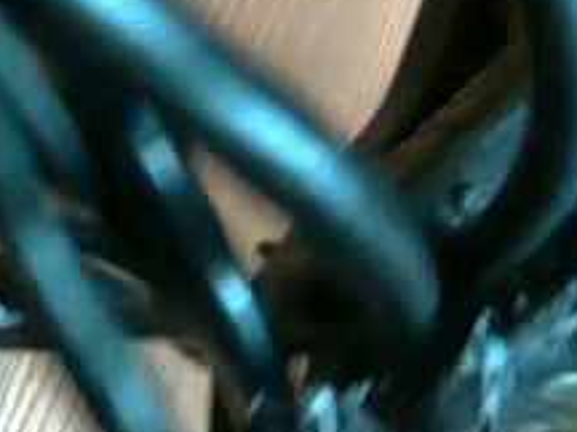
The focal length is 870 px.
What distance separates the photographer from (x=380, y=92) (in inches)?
23.15

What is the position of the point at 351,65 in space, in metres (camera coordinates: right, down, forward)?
(0.038, -0.095, 0.554)

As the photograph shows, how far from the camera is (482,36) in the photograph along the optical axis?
0.095 m

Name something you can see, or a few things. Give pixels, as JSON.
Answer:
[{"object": "cables", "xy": [166, 140]}]

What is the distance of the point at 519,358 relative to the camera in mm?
69

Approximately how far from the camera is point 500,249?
67mm

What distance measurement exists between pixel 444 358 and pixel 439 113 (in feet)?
0.074

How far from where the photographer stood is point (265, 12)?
47.5 cm

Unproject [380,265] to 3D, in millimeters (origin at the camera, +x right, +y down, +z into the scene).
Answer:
(6, 4, 65)

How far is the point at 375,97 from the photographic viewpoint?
580mm

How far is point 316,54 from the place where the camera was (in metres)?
0.519

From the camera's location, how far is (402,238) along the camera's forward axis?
6.6cm
